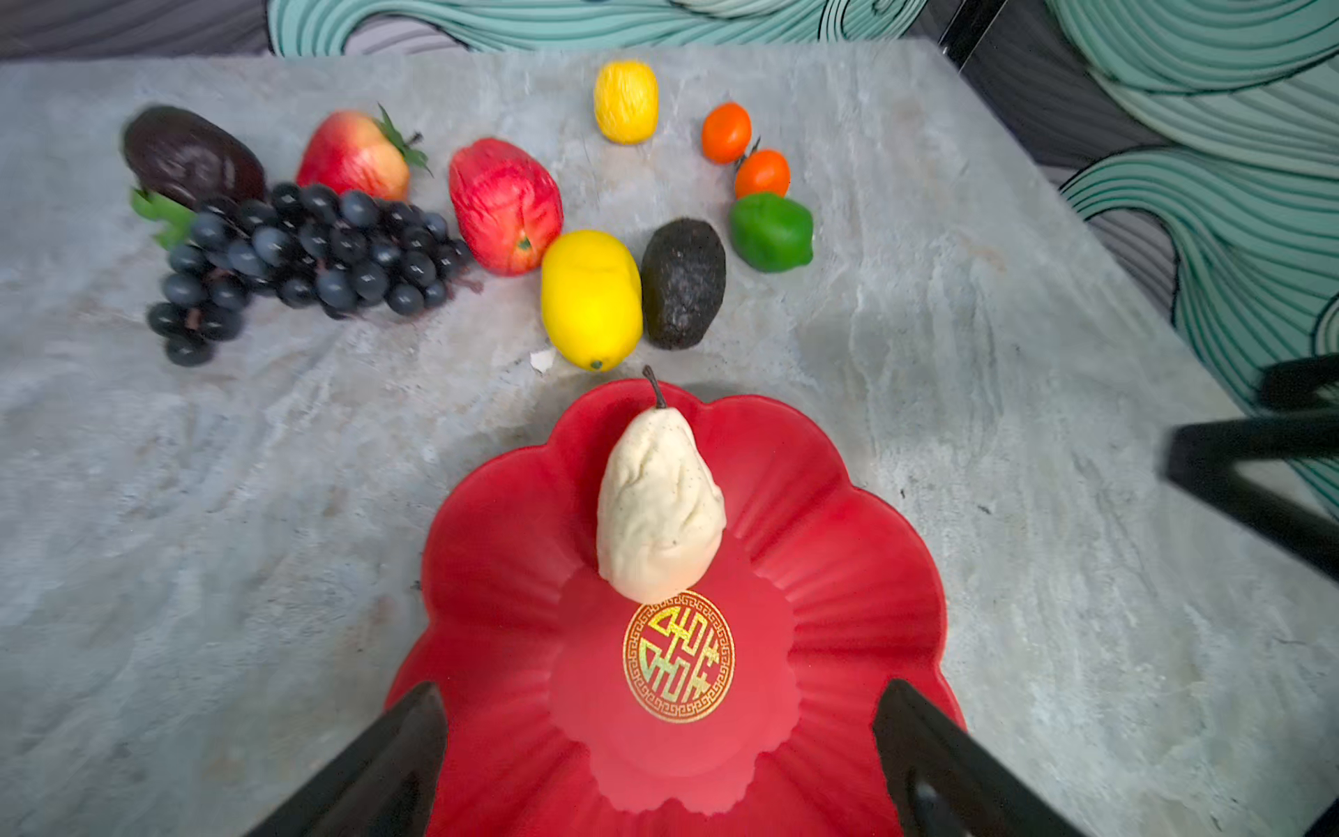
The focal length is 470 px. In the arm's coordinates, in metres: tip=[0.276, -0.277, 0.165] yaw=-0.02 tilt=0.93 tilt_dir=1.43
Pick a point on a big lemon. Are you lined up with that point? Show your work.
Big lemon: at (588, 274)
Spot straight below the gripper: (602, 687)
Error right in the image ~ -0.022 m
Error up in the image ~ 0.196 m
Image right, in the arm's axes = (cos(yaw), sin(yaw)) = (cos(-0.02), sin(-0.02)) = (1.000, -0.020)
Image up, in the arm's axes = (-sin(yaw), cos(yaw)) = (0.020, 1.000)
Move = error right * image right + error up * image up = -0.022 * (1.000, -0.020) + 0.196 * (0.020, 1.000) = (-0.018, 0.196) m
Goal = tip + move = (0.276, -0.277) + (-0.018, 0.196) = (0.258, -0.081) m
Distance to move = sqrt((-0.018)**2 + 0.196**2) = 0.197 m
Lined up (within 0.02 m)? 0.197 >= 0.02, so no
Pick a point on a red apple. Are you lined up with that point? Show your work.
Red apple: at (504, 190)
Spot straight below the gripper: (602, 687)
Error right in the image ~ -0.073 m
Error up in the image ~ 0.245 m
Image right, in the arm's axes = (cos(yaw), sin(yaw)) = (cos(-0.02), sin(-0.02)) = (1.000, -0.020)
Image up, in the arm's axes = (-sin(yaw), cos(yaw)) = (0.020, 1.000)
Move = error right * image right + error up * image up = -0.073 * (1.000, -0.020) + 0.245 * (0.020, 1.000) = (-0.068, 0.246) m
Goal = tip + move = (0.276, -0.277) + (-0.068, 0.246) = (0.208, -0.031) m
Distance to move = sqrt((-0.068)**2 + 0.246**2) = 0.255 m
Lined up (within 0.02 m)? 0.255 >= 0.02, so no
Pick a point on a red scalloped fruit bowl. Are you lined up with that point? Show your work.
Red scalloped fruit bowl: at (681, 716)
Spot straight below the gripper: (602, 687)
Error right in the image ~ 0.039 m
Error up in the image ~ -0.013 m
Image right, in the arm's axes = (cos(yaw), sin(yaw)) = (cos(-0.02), sin(-0.02)) = (1.000, -0.020)
Image up, in the arm's axes = (-sin(yaw), cos(yaw)) = (0.020, 1.000)
Move = error right * image right + error up * image up = 0.039 * (1.000, -0.020) + (-0.013) * (0.020, 1.000) = (0.039, -0.014) m
Goal = tip + move = (0.276, -0.277) + (0.039, -0.014) = (0.315, -0.291) m
Distance to move = sqrt(0.039**2 + (-0.014)**2) = 0.041 m
Lined up (within 0.02 m)? 0.041 >= 0.02, so no
